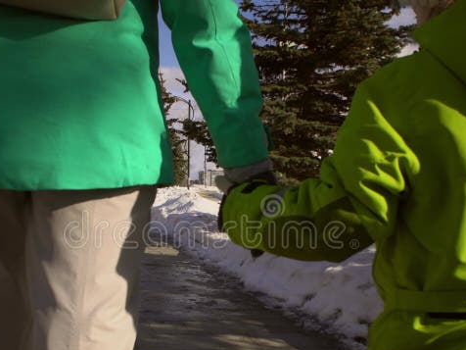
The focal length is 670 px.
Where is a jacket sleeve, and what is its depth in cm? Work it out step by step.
Position in the image: (330, 195)
Opposite edges: (244, 246), (408, 148)
Size in pixels = sqrt((408 - 244)^2 + (246 - 148)^2) = 191 px
True size ≈ 34.3 cm
Depth = focal length * true size / size in pixels = 670 * 34.3 / 191 = 120.3 cm
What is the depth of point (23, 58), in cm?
120.2
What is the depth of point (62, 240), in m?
1.223
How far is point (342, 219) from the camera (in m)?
1.203
